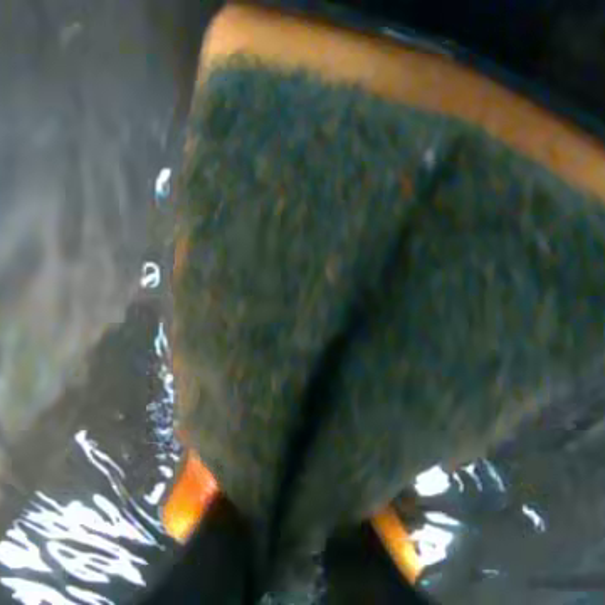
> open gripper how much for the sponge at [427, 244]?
Close to 6.0 centimeters.
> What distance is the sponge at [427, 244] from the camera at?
Roughly 7.0 centimeters from the viewpoint.
